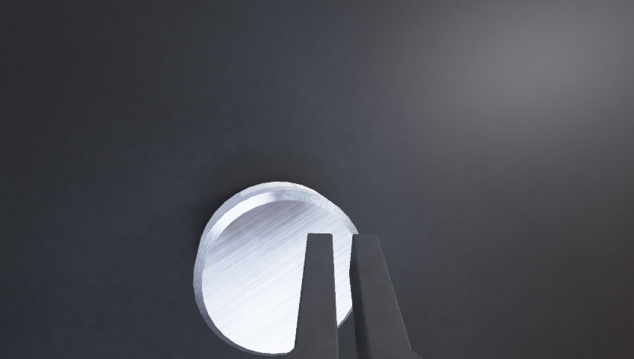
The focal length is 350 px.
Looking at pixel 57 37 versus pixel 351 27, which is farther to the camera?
pixel 351 27

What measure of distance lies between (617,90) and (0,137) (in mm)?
370

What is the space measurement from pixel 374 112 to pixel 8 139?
18.2 centimetres

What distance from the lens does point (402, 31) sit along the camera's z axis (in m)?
0.202

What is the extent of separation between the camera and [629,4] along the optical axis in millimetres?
240

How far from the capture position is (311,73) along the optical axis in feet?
0.633

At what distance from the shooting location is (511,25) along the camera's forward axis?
0.219m

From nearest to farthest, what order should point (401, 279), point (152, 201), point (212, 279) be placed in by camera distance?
point (212, 279), point (152, 201), point (401, 279)

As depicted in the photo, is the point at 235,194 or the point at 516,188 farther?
the point at 516,188

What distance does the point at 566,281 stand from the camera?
261 mm

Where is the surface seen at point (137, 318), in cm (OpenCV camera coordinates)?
(-9.6, 7.4, 18.8)

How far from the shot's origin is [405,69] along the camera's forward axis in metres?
0.206

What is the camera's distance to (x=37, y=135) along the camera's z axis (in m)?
0.165

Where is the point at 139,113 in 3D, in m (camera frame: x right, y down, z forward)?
(-0.088, -0.033, 0.175)

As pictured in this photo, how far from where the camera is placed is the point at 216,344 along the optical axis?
20.1 cm

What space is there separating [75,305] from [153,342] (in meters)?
0.044

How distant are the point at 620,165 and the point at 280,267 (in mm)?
262

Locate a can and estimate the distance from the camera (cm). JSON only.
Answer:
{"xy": [266, 264], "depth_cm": 16.5}
